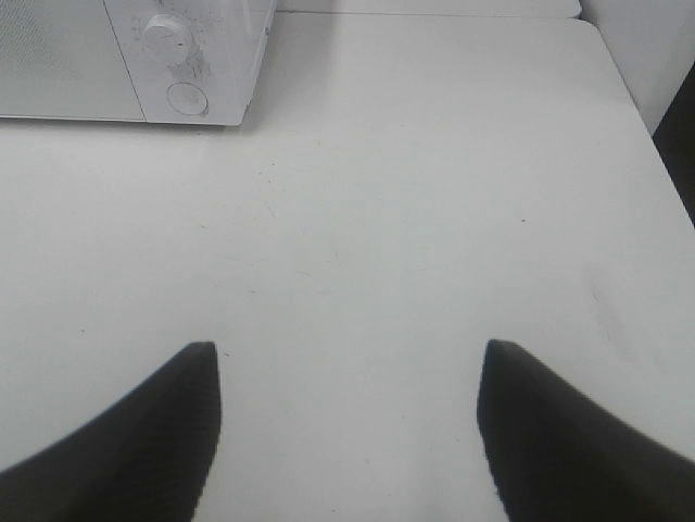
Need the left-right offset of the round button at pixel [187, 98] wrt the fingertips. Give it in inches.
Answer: left by 5.4
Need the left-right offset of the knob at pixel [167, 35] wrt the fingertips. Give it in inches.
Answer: left by 5.3
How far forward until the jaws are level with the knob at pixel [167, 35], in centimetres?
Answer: 36.4
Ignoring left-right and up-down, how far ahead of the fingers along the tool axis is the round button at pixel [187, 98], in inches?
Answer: 16.3
